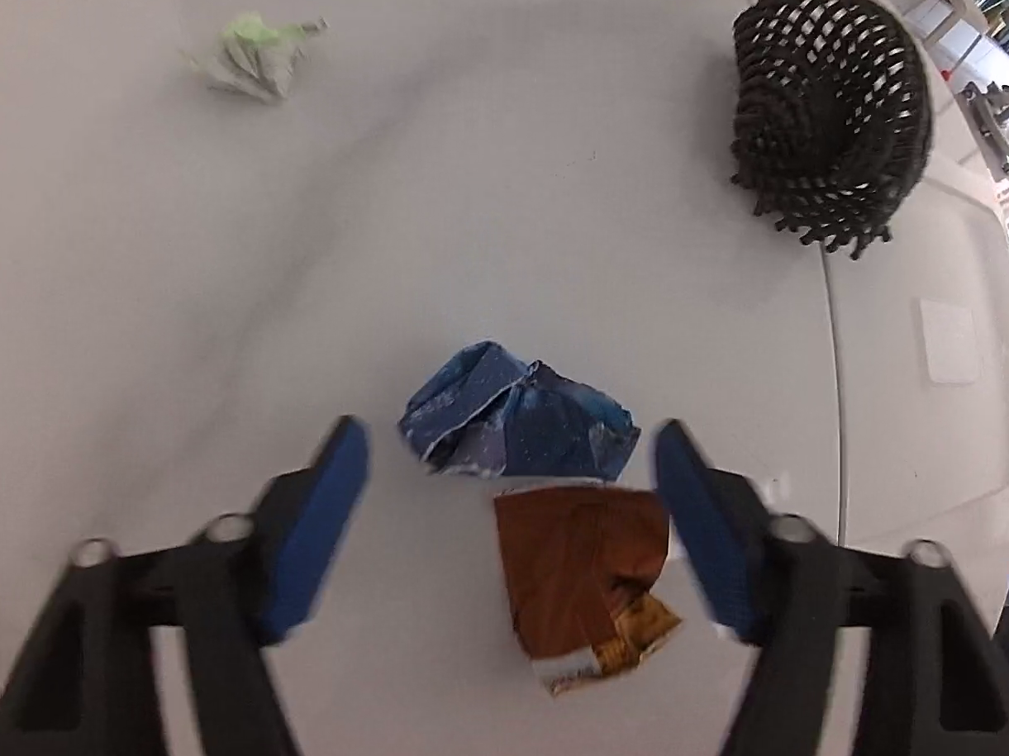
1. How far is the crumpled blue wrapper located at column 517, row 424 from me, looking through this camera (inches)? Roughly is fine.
Around 5 inches.
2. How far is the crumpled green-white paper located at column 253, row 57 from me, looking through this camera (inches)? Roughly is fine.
Around 7 inches.
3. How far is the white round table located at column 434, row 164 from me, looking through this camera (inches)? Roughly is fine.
Around 7 inches.
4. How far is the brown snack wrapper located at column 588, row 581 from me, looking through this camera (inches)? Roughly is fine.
Around 5 inches.
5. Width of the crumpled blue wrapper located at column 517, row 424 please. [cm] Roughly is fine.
Around 3 centimetres.
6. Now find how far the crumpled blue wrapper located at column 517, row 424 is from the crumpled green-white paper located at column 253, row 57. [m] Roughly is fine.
Around 0.17 metres.
